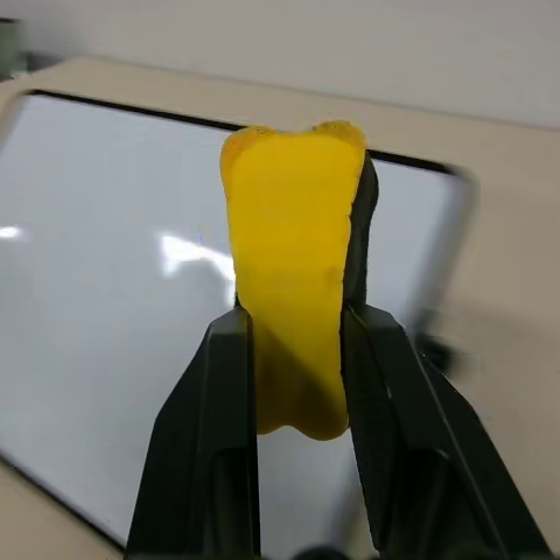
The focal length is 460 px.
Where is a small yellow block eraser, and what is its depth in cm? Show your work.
Position in the image: (294, 268)
Endpoints: (275, 428), (295, 132)
Span in pixels = √((295 − 275)² + (428 − 132)²) = 297 px
Real span ≈ 5.9 cm
Depth = focal length × real span ÷ span in pixels = 460 × 5.9 ÷ 297 = 9.1 cm
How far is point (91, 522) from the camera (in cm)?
20.5
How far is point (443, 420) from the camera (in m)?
0.065
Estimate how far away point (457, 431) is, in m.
0.065
